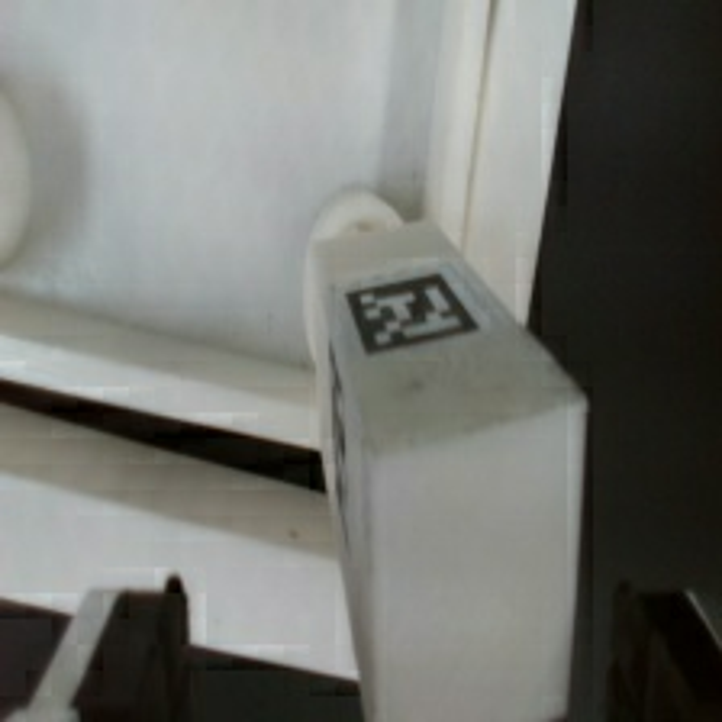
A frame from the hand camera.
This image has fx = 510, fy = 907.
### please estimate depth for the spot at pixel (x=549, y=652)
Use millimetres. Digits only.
78

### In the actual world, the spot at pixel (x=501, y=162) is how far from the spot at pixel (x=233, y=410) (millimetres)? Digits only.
84

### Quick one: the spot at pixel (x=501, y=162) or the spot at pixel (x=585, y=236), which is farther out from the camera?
spot at pixel (x=585, y=236)

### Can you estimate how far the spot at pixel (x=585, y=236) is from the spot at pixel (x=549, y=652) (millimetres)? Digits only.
119

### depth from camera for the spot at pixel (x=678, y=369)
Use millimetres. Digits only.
187

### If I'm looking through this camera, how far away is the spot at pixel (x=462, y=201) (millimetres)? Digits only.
140

